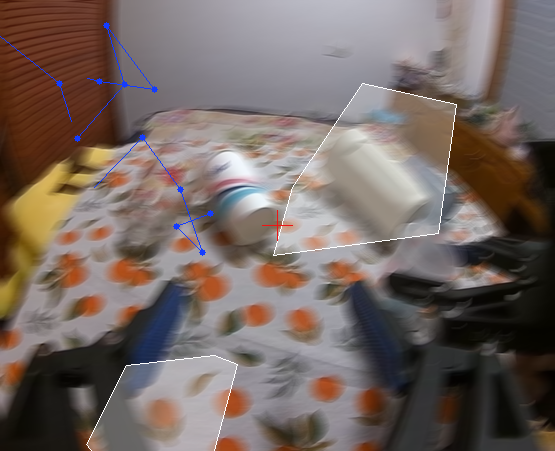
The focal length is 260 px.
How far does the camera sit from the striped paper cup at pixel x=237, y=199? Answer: 0.8 ft
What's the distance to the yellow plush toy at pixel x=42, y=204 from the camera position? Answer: 1.1 ft
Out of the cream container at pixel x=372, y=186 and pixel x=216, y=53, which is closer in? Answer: the cream container at pixel x=372, y=186
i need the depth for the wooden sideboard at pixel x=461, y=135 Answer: 4.4 ft
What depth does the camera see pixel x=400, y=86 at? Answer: 6.4 ft
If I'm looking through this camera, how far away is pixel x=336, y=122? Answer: 4.9 ft
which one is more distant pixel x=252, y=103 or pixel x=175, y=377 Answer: pixel x=252, y=103
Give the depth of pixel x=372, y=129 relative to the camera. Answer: 4.6 ft
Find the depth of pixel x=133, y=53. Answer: 5.1 ft
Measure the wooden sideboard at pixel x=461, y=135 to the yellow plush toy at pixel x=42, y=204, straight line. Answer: 6.5 ft
